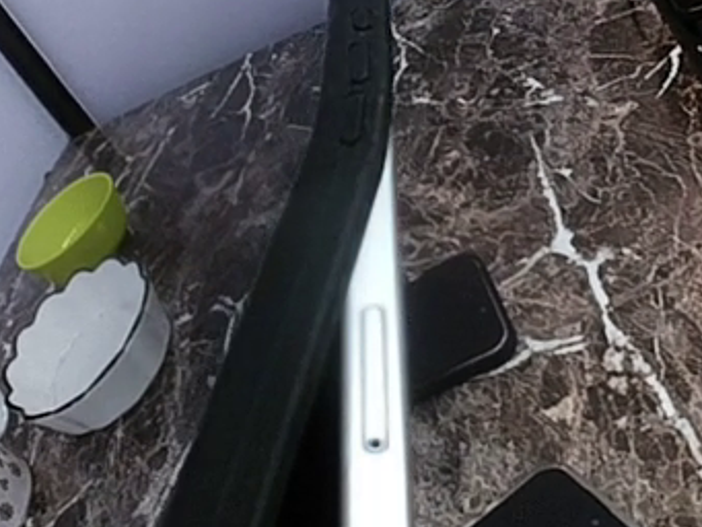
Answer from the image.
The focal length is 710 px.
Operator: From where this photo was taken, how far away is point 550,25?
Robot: Around 52.4 centimeters.
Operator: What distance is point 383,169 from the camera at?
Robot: Around 9.7 centimeters.
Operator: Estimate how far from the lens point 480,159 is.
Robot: Around 45.5 centimeters.
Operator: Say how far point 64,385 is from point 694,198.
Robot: Around 44.2 centimeters.
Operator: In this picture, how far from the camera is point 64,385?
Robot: Around 49.3 centimeters.
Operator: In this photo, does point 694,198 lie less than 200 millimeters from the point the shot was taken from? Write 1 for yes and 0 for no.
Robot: 0
